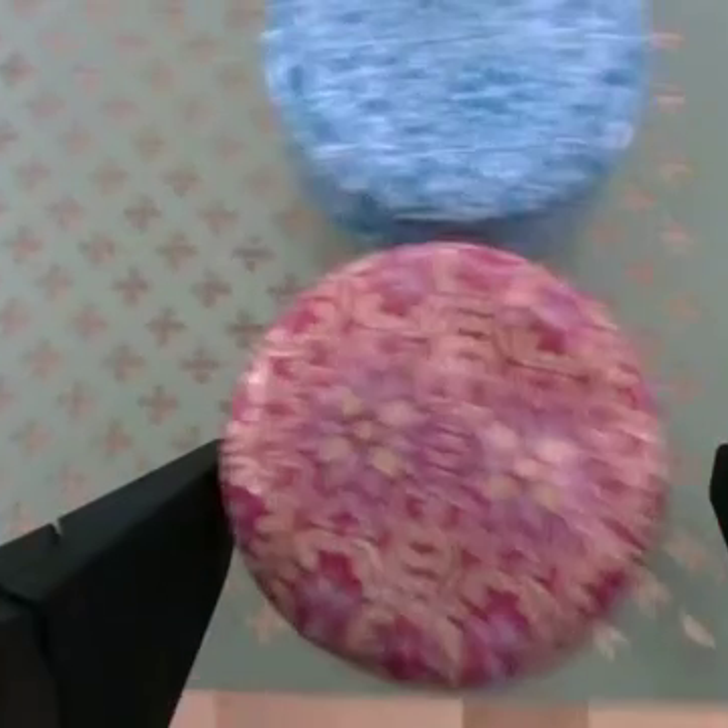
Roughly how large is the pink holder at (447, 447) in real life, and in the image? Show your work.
Physical size ≈ 6.0 cm
Edge pixels: (352, 660), (536, 266)
Size in pixels = √((536 − 352)² + (660 − 266)²) = 435 px
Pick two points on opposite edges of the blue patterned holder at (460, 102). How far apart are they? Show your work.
Physical size ≈ 5.5 cm
Edge pixels: (284, 127), (633, 127)
Size in pixels = 633 − 284 = 349 px
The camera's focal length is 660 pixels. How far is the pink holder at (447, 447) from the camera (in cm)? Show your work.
Depth = focal length × physical size ÷ size in pixels = 660 × 6.0 ÷ 435 = 9.1 cm
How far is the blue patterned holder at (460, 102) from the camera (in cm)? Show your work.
Depth = focal length × physical size ÷ size in pixels = 660 × 5.5 ÷ 349 = 10.4 cm
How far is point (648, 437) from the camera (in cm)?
9.1
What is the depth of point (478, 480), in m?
0.09
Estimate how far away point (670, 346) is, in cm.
13.3
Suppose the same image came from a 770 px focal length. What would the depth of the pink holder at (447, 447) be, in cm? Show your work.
Depth = focal length × physical size ÷ size in pixels = 770 × 6.0 ÷ 435 = 10.6 cm
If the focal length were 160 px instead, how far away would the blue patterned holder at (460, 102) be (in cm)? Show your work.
Depth = focal length × physical size ÷ size in pixels = 160 × 5.5 ÷ 349 = 2.5 cm
